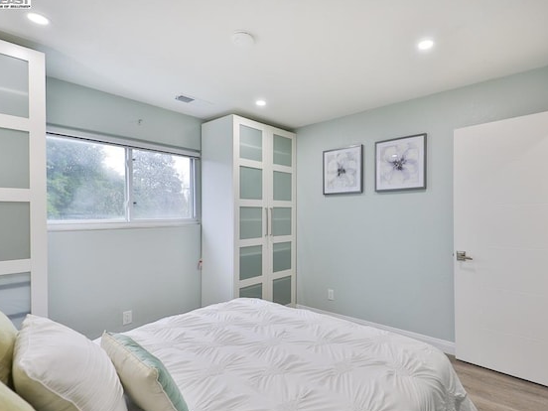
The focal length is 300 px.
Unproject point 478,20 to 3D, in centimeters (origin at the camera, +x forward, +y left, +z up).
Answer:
(185, -124, 112)

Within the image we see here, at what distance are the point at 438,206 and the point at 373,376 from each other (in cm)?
213

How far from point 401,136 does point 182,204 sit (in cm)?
256

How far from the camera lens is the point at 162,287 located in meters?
3.28

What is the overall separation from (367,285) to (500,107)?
213 cm

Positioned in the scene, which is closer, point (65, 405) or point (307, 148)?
point (65, 405)

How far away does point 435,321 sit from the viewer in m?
2.98

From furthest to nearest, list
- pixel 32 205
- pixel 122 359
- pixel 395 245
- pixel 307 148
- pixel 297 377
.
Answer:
pixel 307 148
pixel 395 245
pixel 32 205
pixel 297 377
pixel 122 359

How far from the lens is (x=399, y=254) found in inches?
126

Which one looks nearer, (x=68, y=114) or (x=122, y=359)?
(x=122, y=359)

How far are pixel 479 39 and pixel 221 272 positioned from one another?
3.03 m

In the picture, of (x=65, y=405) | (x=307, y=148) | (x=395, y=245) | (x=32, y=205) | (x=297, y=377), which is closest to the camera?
(x=65, y=405)

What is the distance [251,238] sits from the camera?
3528 mm

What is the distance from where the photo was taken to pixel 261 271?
3648mm

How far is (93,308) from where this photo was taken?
2.78 metres

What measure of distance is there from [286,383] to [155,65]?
93.9 inches

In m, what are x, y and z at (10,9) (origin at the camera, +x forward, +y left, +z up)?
(1.75, 1.51, 1.12)

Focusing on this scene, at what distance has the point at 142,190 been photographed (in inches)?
128

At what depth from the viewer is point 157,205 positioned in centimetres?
336

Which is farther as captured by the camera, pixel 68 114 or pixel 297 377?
pixel 68 114

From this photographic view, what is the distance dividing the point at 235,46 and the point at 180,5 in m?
0.49

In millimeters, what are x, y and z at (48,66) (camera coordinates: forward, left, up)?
(2403, 1777, 1097)

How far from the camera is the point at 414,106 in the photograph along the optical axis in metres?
3.13
